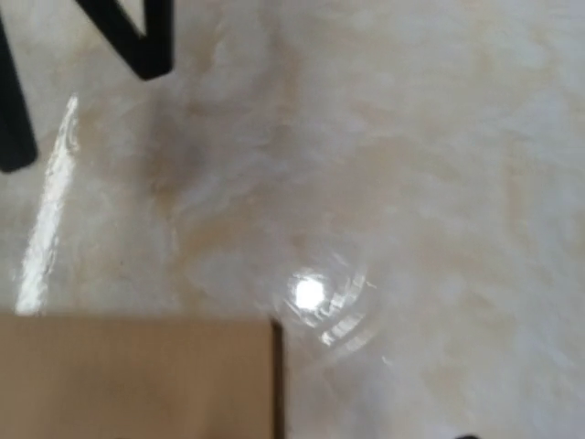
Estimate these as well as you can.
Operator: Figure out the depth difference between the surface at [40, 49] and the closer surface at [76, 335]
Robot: 12.1 cm
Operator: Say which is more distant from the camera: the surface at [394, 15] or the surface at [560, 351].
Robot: The surface at [394, 15]
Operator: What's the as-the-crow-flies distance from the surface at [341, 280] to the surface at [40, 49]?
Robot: 21.5 cm
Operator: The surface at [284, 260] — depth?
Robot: 23.0 cm
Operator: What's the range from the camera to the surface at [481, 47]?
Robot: 28.4 cm
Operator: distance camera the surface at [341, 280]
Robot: 23.1 cm
